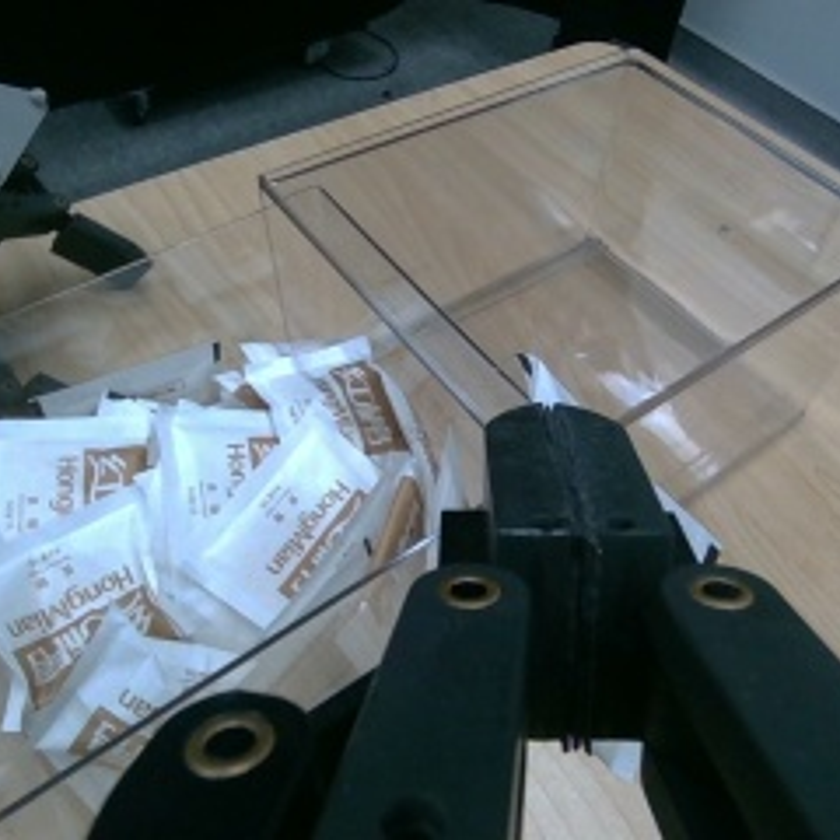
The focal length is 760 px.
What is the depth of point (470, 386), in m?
0.22
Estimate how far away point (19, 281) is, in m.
0.39
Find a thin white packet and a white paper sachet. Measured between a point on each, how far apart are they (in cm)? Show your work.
Thin white packet: pixel (57, 463), depth: about 24.4 cm
White paper sachet: pixel (253, 561), depth: about 23.5 cm
Offset in the image plane: about 7.3 cm
Depth offset = 24.4 - 23.5 = 0.9 cm
Straight-line distance = sqrt(offset in the image plane^2 + depth offset^2) = sqrt(7.3^2 + 0.9^2) = 7.4 cm
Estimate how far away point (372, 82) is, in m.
1.62
